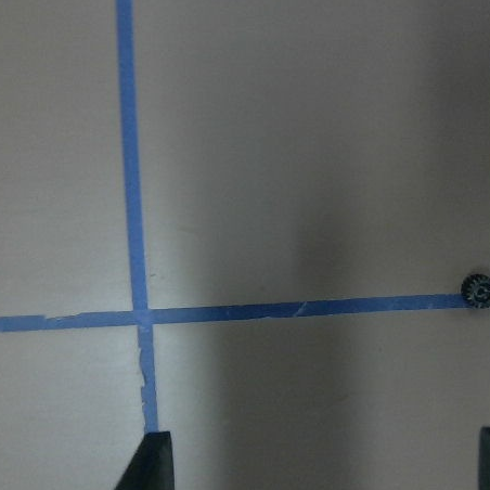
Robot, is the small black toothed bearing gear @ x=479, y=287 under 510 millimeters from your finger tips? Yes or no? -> Yes
